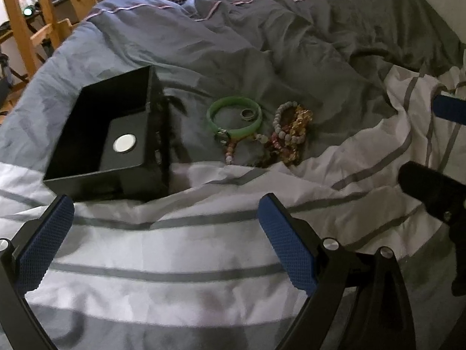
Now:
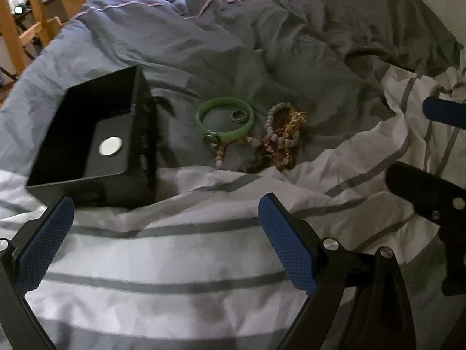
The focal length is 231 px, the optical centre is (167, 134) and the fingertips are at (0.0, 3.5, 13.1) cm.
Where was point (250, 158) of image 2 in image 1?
[259, 154]
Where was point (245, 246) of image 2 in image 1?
[254, 236]
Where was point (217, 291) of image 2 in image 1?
[227, 280]
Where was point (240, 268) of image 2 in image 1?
[250, 257]
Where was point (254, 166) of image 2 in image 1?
[262, 161]
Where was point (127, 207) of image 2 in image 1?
[142, 200]
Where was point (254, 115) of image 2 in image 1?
[262, 114]
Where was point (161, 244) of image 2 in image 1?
[174, 235]
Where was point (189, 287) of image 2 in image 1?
[201, 276]
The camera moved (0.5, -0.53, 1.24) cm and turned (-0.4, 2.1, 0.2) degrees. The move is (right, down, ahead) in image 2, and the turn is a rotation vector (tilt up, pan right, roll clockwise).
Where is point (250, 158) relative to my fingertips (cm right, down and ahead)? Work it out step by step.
In image 1: (259, 154)
Lens distortion: small
Without the rotation = (259, 154) rotated by (0.4, -2.1, -0.2) degrees = (249, 152)
Disparity in y = 152 − 158 = -6 px, too small to triangulate
Depth by eye ≈ 24.1 cm
Right of the camera ≈ 9.1 cm
Down from the camera ≈ 2.6 cm
Offset = (right, down, depth) − fingertips = (9.1, 2.6, 24.1) − (0.0, 3.5, 13.1) = (9.1, -0.9, 11.0) cm
Between the fingers? no
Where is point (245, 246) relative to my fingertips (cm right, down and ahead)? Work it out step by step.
In image 1: (254, 236)
Lens distortion: noticeable, but triangulation still works here
Without the rotation = (254, 236) rotated by (0.4, -2.1, -0.2) degrees = (245, 232)
Disparity in y = 232 − 246 = -14 px
Pixels from centre = 232 − 134 = 98 px
Depth = (focal length × move down − pixels from centre × move ahead) / disparity = (231 × (-0.53) − 98 × 1.24) / (-14) = (-122.43 − 121.52) / (-14) = -243.95 / (-14) = 17.4 cm
Right of the camera ≈ 6.7 cm
Down from the camera ≈ 9.6 cm
Offset = (right, down, depth) − fingertips = (6.7, 9.6, 17.4) − (0.0, 3.5, 13.1) = (6.7, 6.1, 4.3) cm
Between the fingers? no
